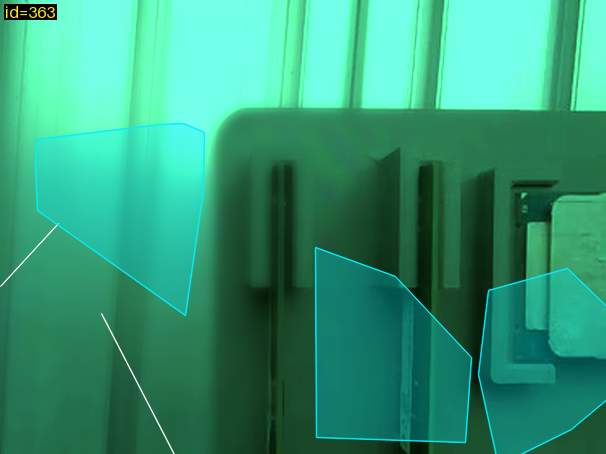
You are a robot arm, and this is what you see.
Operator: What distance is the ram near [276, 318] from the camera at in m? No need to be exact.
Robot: 0.16 m
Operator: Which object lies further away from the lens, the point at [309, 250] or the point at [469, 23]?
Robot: the point at [469, 23]
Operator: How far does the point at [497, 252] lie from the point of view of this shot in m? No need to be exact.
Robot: 0.18 m
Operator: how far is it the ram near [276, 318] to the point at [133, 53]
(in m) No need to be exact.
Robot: 0.09 m
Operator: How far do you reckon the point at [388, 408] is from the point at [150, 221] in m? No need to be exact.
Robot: 0.09 m
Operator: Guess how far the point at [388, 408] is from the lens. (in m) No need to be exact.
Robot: 0.18 m
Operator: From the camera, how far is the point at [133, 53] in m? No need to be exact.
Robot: 0.19 m
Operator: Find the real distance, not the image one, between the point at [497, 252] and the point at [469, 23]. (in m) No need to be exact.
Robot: 0.07 m
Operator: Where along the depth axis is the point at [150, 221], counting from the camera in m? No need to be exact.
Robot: 0.18 m
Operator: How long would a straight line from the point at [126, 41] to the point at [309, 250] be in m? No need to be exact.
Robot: 0.08 m
